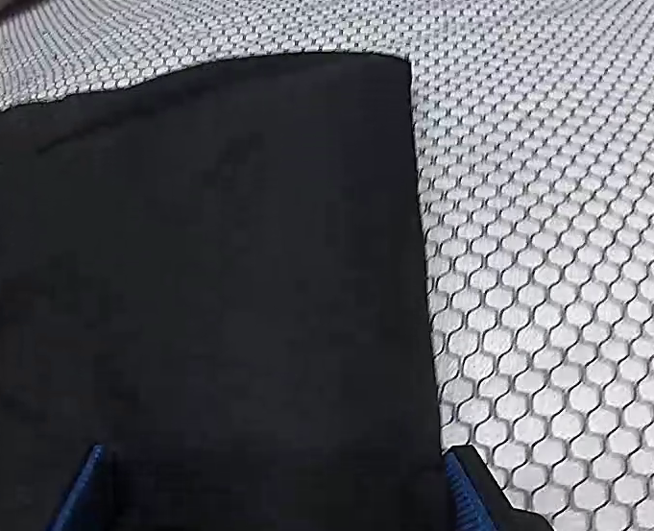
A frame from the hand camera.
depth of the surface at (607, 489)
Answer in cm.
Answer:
13.6 centimetres from the camera.
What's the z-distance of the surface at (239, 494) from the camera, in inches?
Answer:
The surface at (239, 494) sits about 5.7 inches away.
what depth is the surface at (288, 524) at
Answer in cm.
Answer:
13.6 centimetres from the camera.
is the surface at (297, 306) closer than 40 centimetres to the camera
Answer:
yes
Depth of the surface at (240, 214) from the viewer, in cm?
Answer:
That's 23.1 centimetres.
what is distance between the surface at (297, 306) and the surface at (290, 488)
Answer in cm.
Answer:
About 6.4 centimetres.
